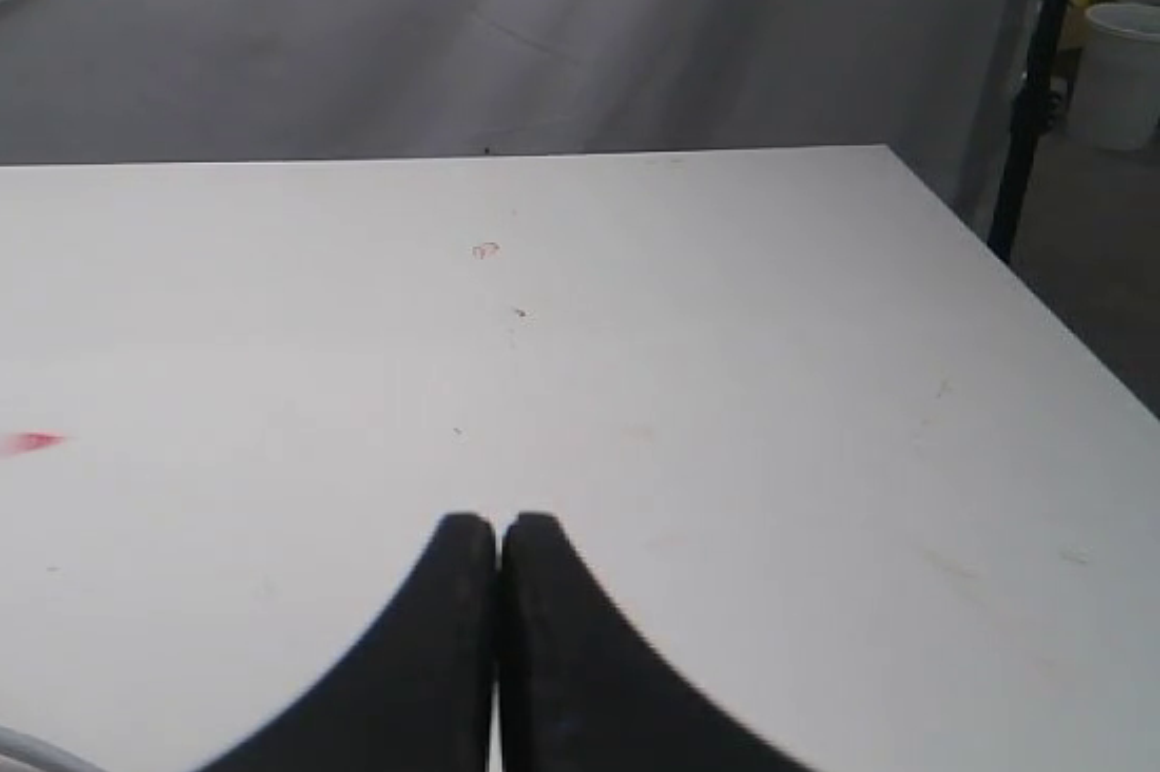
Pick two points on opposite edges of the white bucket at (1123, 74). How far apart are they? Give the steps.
Actual size ≈ 37.5 cm
Edges: (1113, 3), (1113, 150)
Size in pixels = 150 − 3 = 147 px
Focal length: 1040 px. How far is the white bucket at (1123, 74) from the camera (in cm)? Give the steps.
Distance from the camera = focal length × actual size ÷ size in pixels = 1040 × 37.5 ÷ 147 = 265.3 cm
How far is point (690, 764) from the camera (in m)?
0.067
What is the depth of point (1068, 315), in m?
1.924
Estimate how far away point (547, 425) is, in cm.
43.9
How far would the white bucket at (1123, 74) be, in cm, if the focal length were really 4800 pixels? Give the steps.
Distance from the camera = focal length × actual size ÷ size in pixels = 4800 × 37.5 ÷ 147 = 1224.5 cm
